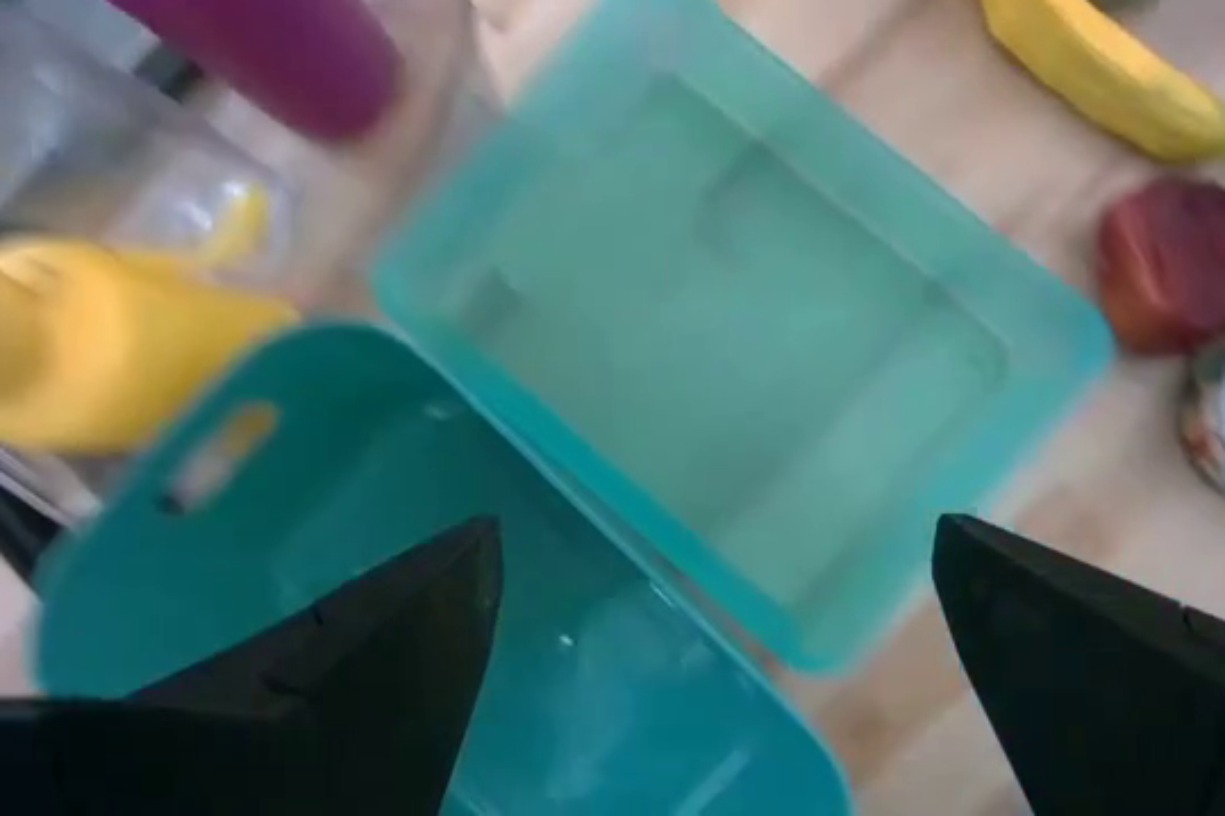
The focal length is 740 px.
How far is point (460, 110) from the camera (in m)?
0.37
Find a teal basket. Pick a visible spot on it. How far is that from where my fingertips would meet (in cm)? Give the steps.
Where the fingertips would meet: at (724, 541), depth ≈ 11.0 cm
Teal basket: at (778, 357), depth ≈ 35.9 cm
Ahead = object depth − fingertip depth = 35.9 − 11.0 = 24.9 cm
Right of the fingertips ≈ 4.9 cm
Down from the fingertips ≈ -4.6 cm
Distance = √(ahead² + right² + down²) = √(24.9² + 4.9² + (-4.6)²) = 25.8 cm
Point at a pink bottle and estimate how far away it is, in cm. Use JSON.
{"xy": [298, 51], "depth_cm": 30.2}
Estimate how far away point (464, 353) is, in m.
0.36
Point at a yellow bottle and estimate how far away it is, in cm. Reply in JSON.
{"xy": [82, 335], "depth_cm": 23.2}
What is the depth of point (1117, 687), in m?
0.07
